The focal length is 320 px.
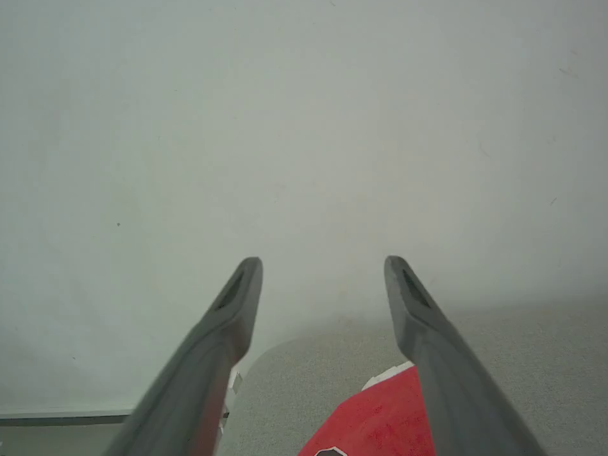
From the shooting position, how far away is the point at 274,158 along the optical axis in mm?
528

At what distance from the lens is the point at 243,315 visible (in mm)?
84

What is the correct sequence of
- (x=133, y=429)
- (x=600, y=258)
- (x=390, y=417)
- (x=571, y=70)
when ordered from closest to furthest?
1. (x=133, y=429)
2. (x=390, y=417)
3. (x=571, y=70)
4. (x=600, y=258)

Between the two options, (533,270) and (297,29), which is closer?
(297,29)

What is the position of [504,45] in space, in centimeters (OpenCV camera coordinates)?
(27.0, -24.7, 39.4)

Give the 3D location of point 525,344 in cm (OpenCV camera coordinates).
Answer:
(29.7, 15.7, 40.1)

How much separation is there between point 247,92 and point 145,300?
51.1 cm

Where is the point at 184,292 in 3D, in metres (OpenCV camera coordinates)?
(-0.251, 0.135, 0.698)

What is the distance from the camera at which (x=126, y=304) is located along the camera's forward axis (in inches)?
29.40

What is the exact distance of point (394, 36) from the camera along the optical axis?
41.7 cm

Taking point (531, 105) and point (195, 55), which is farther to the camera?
point (195, 55)

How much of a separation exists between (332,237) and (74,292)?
2.012ft

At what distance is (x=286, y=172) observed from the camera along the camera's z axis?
0.535 meters

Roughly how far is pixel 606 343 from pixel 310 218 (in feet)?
1.508

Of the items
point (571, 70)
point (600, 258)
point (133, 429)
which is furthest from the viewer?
point (600, 258)

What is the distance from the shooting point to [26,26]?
50.6 cm

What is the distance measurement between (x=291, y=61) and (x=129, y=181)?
1.187 ft

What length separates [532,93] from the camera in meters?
0.412

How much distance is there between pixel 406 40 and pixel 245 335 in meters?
0.463

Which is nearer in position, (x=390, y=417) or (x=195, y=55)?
(x=390, y=417)

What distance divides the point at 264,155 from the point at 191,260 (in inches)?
10.79

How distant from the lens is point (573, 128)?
41.9 cm

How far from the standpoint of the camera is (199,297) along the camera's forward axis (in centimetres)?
69.8
